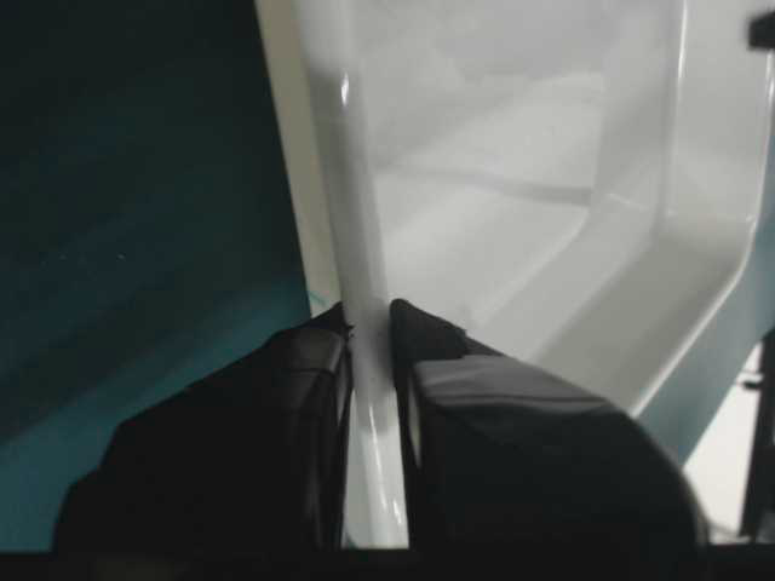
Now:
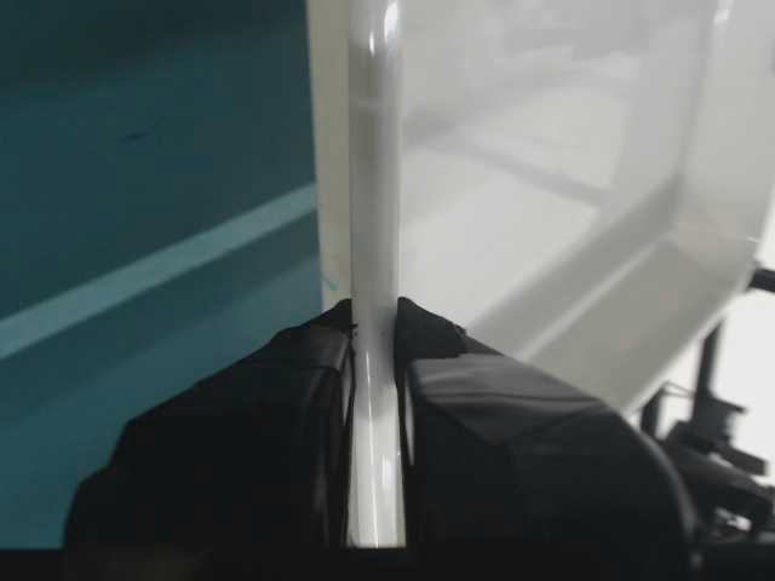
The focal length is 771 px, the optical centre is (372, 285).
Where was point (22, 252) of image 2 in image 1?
[163, 387]
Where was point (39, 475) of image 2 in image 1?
out of view
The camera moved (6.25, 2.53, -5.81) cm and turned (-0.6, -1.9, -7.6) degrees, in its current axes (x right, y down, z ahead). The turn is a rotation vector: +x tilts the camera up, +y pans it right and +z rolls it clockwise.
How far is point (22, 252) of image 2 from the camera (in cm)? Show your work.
Match in image 1: (163, 387)
Lens distortion: small
With the camera's turn undone = (163, 387) rotated by (0.6, 1.9, 7.6) degrees = (179, 351)
Disparity in x = 179 - 22 = 157 px
Pixels from centre = 179 - 372 = -193 px
Depth = (focal length · move right - pixels from centre · move ahead) / disparity = (771 · 6.25 - (-193) · (-5.81)) / 157 = (4818.75 - 1121.33) / 157 = 3697.42 / 157 = 23.6 cm
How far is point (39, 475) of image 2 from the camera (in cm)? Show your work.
Match in image 1: out of view, so can't triangulate
Estimated depth ≈ 26.3 cm
